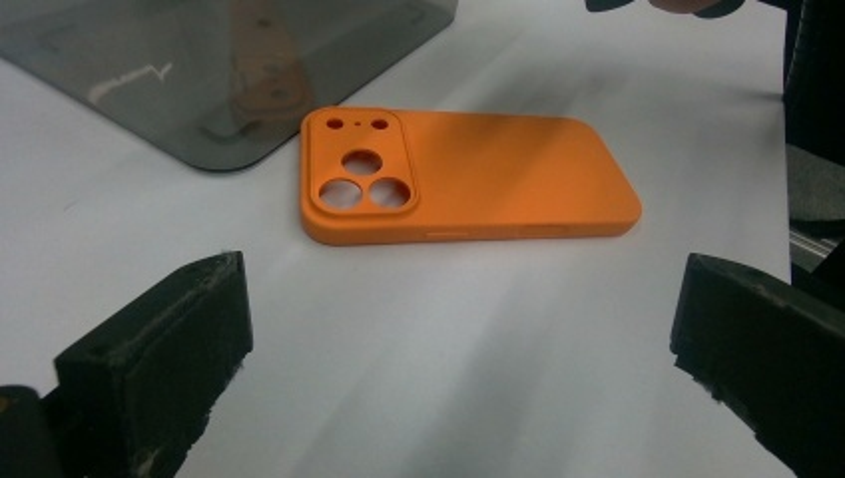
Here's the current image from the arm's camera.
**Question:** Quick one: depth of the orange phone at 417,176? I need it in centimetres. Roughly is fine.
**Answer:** 19 cm.

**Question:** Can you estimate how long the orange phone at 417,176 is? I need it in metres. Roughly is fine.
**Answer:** 0.15 m.

